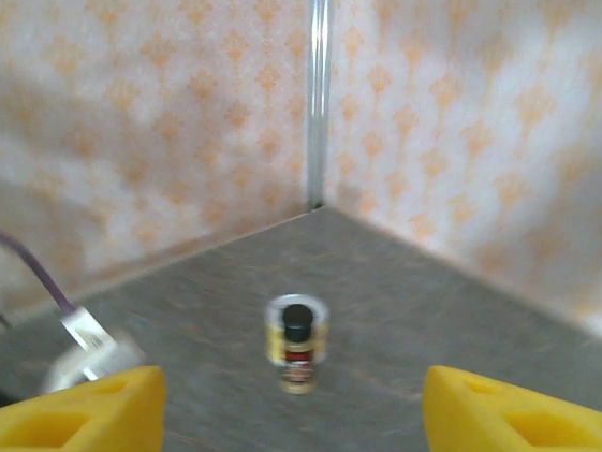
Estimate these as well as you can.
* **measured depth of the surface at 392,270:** 0.725 m
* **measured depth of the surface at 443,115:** 0.703 m
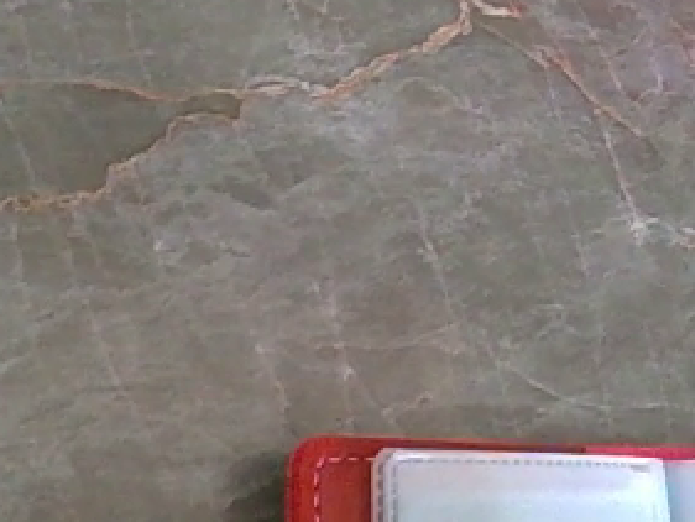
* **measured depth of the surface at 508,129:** 0.177 m
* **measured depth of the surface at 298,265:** 0.147 m
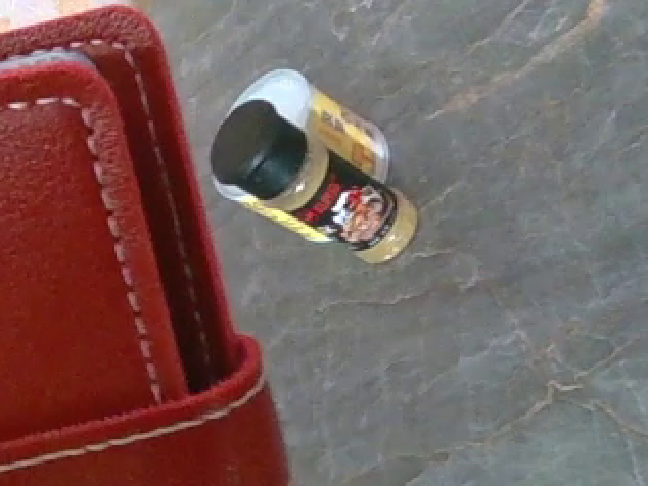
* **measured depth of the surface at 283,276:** 0.461 m
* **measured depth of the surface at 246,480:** 0.091 m
